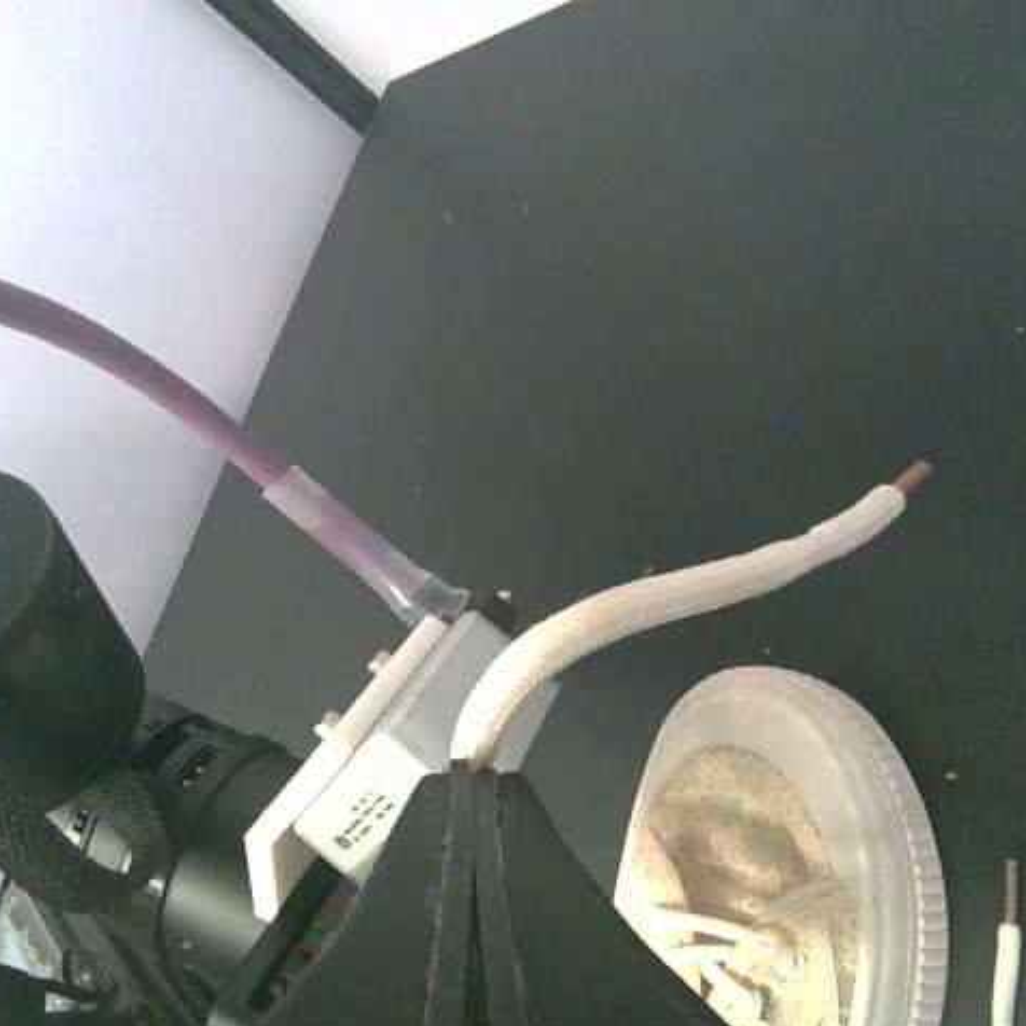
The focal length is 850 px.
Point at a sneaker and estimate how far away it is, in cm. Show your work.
Pixel: (783, 878)
Endpoints: (624, 851), (934, 851)
Apparent size = 934 - 624 = 310 px
True size ≈ 9.7 cm
Distance = focal length * true size / apparent size = 850 * 9.7 / 310 = 26.6 cm
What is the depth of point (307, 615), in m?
0.570
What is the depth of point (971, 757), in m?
0.275
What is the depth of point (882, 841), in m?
0.250
